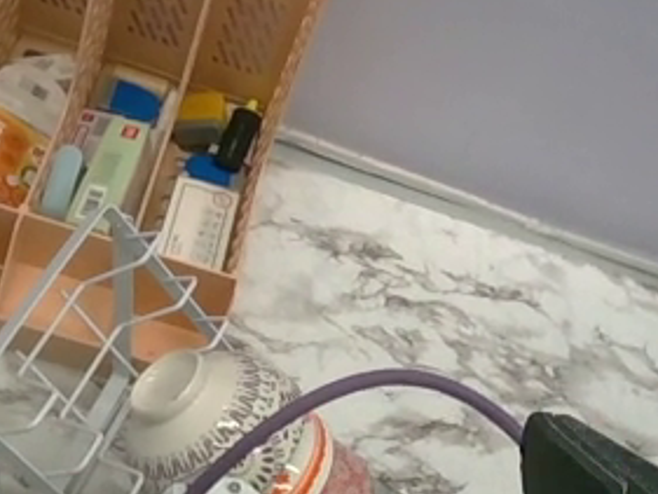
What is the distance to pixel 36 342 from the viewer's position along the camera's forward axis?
0.66 m

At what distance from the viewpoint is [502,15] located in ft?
2.58

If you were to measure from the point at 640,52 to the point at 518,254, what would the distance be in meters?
0.22

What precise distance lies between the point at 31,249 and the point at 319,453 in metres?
0.27

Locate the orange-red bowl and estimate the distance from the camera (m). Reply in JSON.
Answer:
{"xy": [326, 490], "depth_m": 0.520}

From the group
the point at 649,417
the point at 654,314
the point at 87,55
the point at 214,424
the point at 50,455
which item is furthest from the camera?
the point at 654,314

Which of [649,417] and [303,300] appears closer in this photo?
[303,300]

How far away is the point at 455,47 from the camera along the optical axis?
2.675ft

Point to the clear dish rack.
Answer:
(62,359)

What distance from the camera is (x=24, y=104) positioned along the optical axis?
0.78m

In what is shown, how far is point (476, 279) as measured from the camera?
2.884 ft

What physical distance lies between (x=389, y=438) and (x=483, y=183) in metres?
0.30

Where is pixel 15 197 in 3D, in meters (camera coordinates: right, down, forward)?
(-0.250, -0.039, 0.727)

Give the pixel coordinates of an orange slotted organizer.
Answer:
(80, 50)

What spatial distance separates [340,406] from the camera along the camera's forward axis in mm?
748

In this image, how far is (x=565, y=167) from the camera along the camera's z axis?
2.943 feet

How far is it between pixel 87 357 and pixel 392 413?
254 mm

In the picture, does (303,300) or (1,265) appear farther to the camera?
(303,300)

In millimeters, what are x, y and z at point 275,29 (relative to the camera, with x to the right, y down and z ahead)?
(-48, -188, 815)

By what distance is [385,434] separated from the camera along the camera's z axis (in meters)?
0.75
